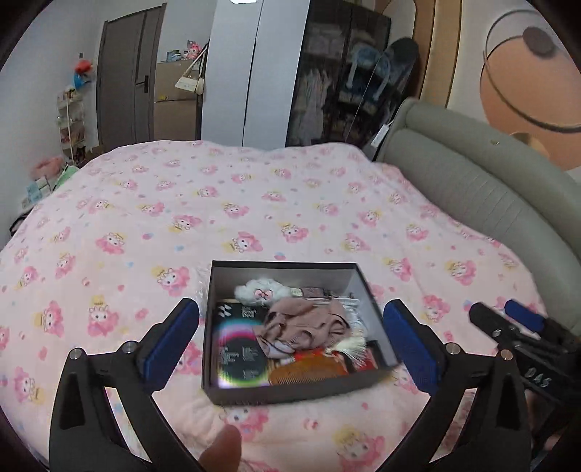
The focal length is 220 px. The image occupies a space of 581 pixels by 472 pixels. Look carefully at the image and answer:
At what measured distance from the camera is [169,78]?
138.6 centimetres

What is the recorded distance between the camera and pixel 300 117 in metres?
1.818

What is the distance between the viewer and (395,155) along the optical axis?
1.208 meters

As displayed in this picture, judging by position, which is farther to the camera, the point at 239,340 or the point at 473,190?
the point at 473,190

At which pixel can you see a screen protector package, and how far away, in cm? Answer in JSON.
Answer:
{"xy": [238, 345], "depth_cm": 33.3}

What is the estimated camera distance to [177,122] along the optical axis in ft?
5.515

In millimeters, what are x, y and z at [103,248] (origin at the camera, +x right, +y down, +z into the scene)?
(-475, 31, 423)

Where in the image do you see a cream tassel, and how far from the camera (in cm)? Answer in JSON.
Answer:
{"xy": [349, 343], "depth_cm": 34.2}

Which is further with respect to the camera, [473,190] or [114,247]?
[473,190]

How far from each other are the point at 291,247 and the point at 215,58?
178.4 cm

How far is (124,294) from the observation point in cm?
37.5

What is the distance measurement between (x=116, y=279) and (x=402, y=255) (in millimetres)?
771

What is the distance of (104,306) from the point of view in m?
0.335

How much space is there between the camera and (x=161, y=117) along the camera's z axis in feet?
5.319

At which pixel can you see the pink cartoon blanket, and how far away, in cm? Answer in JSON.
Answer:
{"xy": [254, 203], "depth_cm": 75.5}

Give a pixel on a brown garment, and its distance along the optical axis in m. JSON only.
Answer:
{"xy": [305, 323], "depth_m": 0.377}

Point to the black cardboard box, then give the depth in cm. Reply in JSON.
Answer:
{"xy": [291, 394], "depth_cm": 26.2}

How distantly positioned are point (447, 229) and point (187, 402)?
840mm

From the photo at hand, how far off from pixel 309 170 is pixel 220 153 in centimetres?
46.6

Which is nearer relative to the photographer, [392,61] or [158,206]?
[158,206]

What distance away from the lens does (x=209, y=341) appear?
1.020 ft

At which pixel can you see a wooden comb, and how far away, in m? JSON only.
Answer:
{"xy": [309, 370], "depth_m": 0.315}

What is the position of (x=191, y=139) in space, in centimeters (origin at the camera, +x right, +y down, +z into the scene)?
(-90.9, -90.4, 180.7)
